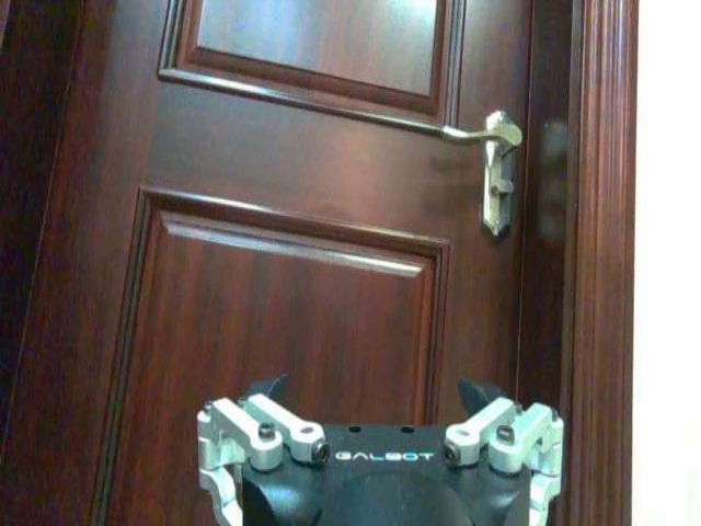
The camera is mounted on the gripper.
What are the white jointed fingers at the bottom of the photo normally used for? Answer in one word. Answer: Gripping
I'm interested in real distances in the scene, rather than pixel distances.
How far is it from the spot at pixel (512, 166) over to the spot at pixel (355, 275)? Answer: Approximately 265 millimeters.
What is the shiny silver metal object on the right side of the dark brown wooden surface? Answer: It is a lever handle with a lock plate.
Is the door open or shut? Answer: The door appears to be shut.
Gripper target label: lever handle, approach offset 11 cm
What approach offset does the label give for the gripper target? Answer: 11 cm
The dark wooden door at (296, 252) to the spot at pixel (422, 207), how far? Answer: Approximately 190 millimeters.
